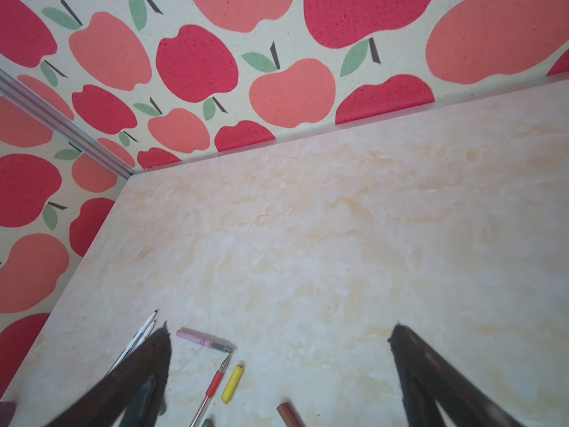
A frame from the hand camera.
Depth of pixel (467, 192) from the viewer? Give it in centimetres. Estimated at 32.6cm.
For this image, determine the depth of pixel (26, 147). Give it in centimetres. I'd estimate 62.2cm.
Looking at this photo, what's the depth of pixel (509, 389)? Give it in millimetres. About 232mm from the camera.
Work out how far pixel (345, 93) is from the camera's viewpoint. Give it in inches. It's roughly 18.4in from the lens.
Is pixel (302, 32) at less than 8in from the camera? No
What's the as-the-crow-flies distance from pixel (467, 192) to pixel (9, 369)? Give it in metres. Looks like 1.016m.
